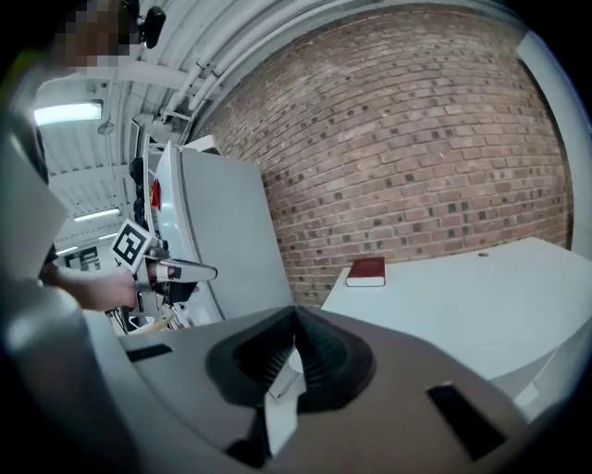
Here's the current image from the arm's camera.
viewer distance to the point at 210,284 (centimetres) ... 50
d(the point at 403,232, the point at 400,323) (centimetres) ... 46
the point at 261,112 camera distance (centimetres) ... 81
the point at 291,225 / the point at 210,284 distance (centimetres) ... 58
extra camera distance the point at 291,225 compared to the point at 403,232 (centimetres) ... 31
